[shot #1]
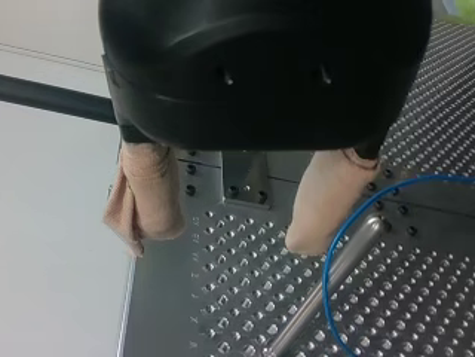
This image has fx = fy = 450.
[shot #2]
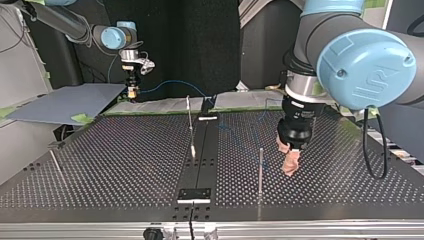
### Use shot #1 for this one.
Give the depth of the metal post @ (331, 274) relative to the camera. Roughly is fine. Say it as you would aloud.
twenty-seven centimetres

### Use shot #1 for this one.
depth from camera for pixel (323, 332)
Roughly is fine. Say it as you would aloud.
thirty-seven centimetres

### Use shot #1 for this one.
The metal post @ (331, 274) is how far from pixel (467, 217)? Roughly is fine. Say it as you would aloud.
thirty-five centimetres

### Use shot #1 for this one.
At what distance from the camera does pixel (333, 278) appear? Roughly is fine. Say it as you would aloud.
twenty-seven centimetres

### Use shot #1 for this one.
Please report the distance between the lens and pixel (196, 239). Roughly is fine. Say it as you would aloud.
forty centimetres

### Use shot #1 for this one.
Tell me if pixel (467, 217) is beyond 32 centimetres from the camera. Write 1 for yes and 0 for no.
1

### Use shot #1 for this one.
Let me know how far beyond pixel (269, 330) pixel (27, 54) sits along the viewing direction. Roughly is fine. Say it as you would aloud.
one hundred thirteen centimetres

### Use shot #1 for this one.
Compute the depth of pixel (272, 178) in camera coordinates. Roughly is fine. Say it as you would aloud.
forty-nine centimetres

